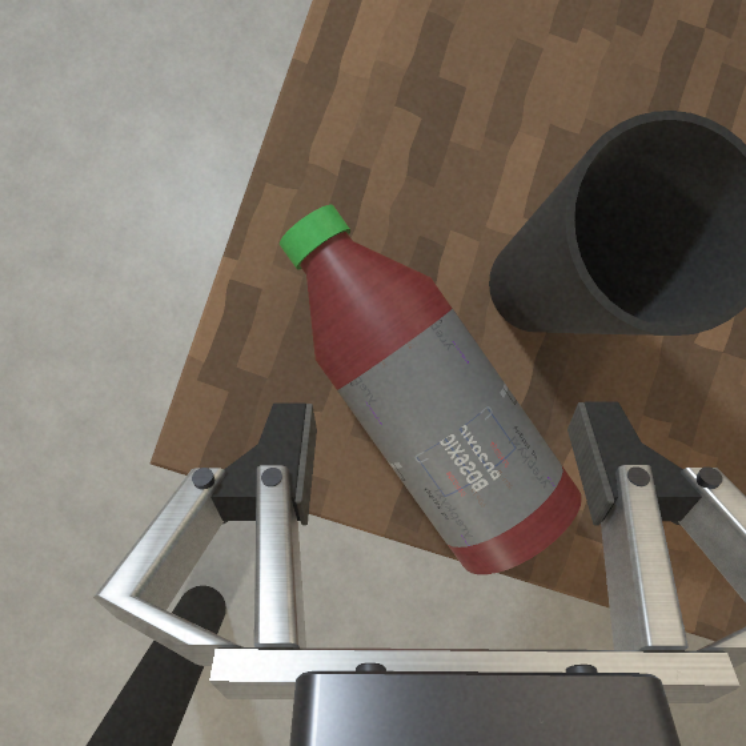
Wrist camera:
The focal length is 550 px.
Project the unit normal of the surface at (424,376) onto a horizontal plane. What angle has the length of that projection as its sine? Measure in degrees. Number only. 1
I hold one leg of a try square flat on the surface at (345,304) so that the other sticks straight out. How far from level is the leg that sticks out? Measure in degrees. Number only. 55
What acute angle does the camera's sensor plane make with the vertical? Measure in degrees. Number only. 85
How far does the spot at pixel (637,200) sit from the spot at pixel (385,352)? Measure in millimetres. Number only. 121
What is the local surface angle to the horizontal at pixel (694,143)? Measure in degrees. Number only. 84
